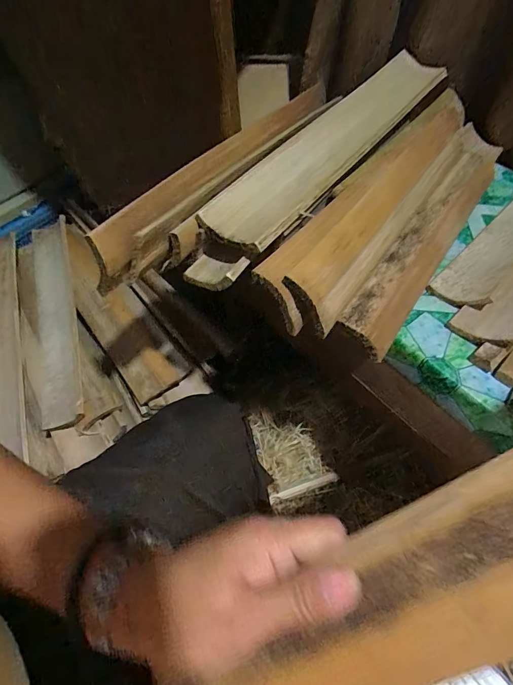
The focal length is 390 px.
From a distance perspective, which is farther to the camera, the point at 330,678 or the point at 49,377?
the point at 49,377

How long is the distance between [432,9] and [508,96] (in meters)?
0.172

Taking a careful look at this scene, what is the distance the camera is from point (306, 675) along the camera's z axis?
19.5 centimetres

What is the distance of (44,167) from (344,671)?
838 millimetres

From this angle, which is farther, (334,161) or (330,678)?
(334,161)

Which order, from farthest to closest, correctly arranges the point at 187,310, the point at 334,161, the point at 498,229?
the point at 187,310, the point at 498,229, the point at 334,161

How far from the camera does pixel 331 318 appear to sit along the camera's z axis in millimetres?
340

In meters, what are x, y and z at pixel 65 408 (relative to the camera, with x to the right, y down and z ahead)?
(-0.283, 0.097, 0.579)

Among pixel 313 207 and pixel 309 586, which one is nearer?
pixel 309 586

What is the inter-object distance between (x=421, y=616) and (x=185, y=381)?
50.7 centimetres

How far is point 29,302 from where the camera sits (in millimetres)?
689

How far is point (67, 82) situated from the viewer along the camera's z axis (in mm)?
459

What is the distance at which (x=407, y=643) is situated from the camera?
172 mm

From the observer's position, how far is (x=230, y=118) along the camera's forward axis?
1.405ft

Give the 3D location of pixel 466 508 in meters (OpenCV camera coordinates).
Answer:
(0.094, 0.074, 0.175)

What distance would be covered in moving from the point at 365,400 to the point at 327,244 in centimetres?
45.0

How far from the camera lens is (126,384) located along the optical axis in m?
0.598

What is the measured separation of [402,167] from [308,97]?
0.168 m

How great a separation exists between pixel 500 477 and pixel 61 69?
54.6 centimetres

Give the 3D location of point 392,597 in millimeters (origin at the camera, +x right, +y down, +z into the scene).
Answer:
(62, 116, 178)

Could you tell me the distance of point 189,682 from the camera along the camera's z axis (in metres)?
0.216

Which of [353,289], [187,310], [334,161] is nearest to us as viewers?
[353,289]

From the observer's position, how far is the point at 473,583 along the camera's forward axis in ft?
0.540
